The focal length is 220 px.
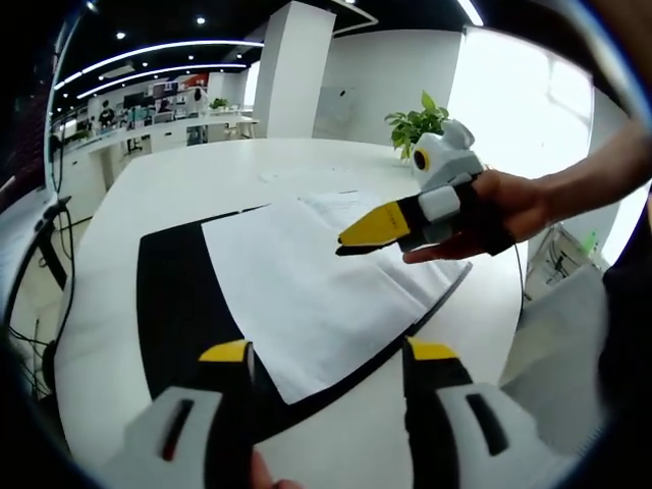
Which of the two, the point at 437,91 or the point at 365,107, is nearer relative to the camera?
the point at 437,91

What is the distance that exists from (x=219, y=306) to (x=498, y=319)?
0.376 metres

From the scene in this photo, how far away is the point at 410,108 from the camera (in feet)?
7.157

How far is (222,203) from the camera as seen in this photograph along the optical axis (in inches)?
14.41

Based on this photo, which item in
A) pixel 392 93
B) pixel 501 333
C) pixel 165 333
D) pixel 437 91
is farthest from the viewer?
pixel 392 93

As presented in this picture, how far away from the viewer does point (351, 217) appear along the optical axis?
1.240 ft

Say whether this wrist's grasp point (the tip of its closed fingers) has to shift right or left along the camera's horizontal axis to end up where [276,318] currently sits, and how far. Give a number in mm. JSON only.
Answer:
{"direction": "left", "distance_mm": 54}

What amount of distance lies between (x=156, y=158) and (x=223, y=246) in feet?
2.326

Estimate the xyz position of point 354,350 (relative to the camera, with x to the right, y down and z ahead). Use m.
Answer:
(0.024, 0.098, 0.180)

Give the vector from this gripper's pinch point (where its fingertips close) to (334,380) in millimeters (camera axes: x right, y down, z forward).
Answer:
(2, 56, 39)

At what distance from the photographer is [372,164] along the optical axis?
0.812 meters

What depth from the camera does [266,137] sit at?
8.185 feet

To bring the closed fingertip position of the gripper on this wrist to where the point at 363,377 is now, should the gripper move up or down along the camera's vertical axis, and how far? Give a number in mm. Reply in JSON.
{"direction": "down", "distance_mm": 59}

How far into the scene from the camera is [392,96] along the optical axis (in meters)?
2.274

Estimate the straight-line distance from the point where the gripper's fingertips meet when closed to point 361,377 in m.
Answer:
0.079

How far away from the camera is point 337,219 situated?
0.360 m

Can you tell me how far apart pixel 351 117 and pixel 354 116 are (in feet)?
0.149

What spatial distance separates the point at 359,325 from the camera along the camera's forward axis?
203 millimetres

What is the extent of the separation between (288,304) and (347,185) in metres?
0.398

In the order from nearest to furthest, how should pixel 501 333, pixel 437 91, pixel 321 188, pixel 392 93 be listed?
1. pixel 501 333
2. pixel 321 188
3. pixel 437 91
4. pixel 392 93

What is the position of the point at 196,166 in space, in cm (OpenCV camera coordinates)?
(-39.9, -23.6, 52.7)

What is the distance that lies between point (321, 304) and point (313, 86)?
3106mm

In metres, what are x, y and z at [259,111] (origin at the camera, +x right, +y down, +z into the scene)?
(-0.949, -1.829, 2.427)

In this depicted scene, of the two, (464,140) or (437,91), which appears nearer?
(464,140)

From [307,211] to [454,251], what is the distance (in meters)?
0.248

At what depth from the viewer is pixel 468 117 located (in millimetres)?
1732
